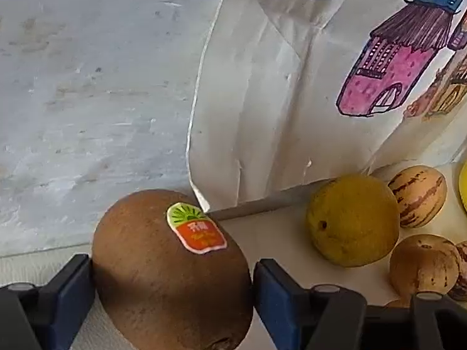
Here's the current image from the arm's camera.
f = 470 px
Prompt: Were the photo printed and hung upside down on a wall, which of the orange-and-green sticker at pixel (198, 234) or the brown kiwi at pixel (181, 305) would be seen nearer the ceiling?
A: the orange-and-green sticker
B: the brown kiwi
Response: B: the brown kiwi

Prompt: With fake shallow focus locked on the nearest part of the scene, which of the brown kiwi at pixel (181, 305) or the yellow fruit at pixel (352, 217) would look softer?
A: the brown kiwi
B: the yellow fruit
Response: B: the yellow fruit

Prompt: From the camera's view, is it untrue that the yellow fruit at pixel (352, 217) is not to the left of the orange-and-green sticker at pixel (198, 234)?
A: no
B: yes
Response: A: no

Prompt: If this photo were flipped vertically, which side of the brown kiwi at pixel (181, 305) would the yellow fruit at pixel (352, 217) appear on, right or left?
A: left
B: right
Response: B: right

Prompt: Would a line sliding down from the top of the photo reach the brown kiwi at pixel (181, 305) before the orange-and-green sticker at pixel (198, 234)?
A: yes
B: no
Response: B: no

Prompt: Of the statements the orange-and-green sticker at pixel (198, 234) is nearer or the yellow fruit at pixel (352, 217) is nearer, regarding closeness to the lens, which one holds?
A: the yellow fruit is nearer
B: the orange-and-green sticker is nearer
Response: B: the orange-and-green sticker is nearer

